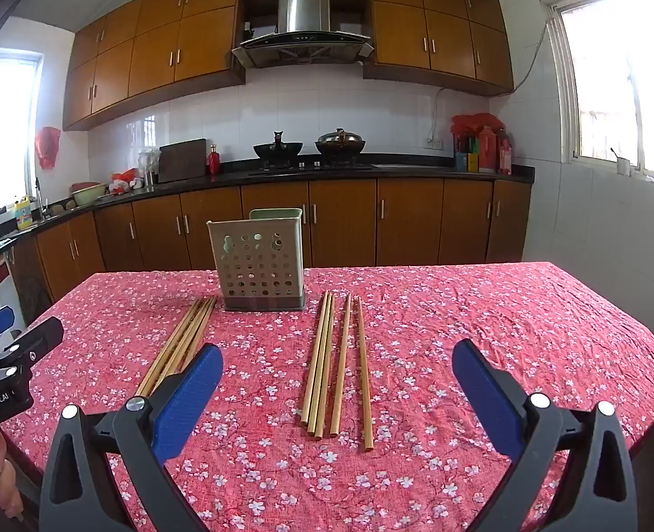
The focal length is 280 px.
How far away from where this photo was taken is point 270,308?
412 mm

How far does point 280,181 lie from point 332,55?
105.1 centimetres

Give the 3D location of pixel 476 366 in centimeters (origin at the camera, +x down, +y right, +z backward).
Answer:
(3.5, 5.2, -8.2)

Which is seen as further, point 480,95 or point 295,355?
point 480,95

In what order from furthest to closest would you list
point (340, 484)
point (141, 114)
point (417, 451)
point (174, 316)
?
point (141, 114) → point (174, 316) → point (417, 451) → point (340, 484)

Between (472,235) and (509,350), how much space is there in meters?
1.542

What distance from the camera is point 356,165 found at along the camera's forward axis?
5.622 ft

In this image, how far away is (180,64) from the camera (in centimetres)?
126.3

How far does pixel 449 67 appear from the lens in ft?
4.527

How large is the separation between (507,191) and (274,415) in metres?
1.903

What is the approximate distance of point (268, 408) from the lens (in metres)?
0.241

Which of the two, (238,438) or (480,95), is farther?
(480,95)

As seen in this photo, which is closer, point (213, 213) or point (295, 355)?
point (295, 355)

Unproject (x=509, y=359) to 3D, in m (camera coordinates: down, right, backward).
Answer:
(0.116, 0.223, -0.273)

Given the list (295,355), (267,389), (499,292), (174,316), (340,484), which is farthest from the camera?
(499,292)

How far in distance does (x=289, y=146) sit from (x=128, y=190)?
54.65 inches

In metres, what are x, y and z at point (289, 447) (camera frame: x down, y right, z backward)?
(0.156, -0.034, -0.200)

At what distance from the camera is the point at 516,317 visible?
0.356 meters

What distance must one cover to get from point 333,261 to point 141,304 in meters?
1.272

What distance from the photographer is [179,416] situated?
0.063 m

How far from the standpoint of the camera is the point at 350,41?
1.258 meters

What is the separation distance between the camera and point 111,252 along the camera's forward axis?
1.497 metres

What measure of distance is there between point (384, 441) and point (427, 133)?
2.192 m
